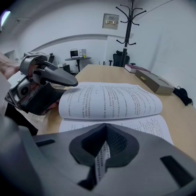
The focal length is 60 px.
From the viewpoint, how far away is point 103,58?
1757 mm

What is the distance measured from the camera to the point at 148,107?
106 mm

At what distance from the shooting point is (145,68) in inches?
31.78

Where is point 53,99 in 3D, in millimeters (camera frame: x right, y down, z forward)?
(-110, 4, 127)

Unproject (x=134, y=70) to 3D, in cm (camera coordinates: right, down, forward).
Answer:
(28.8, -22.7, 38.3)

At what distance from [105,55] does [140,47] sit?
1130 mm

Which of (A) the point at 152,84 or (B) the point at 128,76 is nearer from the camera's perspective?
(A) the point at 152,84

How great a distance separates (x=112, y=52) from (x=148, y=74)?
1863mm

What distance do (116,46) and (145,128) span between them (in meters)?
2.22

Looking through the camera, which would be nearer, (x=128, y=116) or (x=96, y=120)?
(x=128, y=116)

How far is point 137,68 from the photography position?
392 mm

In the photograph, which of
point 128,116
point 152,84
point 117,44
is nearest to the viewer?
point 128,116

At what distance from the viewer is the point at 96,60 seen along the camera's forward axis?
71.85 inches

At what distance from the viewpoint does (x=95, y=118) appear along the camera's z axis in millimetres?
130

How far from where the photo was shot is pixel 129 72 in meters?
0.41

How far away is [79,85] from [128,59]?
1.92 meters

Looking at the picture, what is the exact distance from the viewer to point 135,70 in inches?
15.01
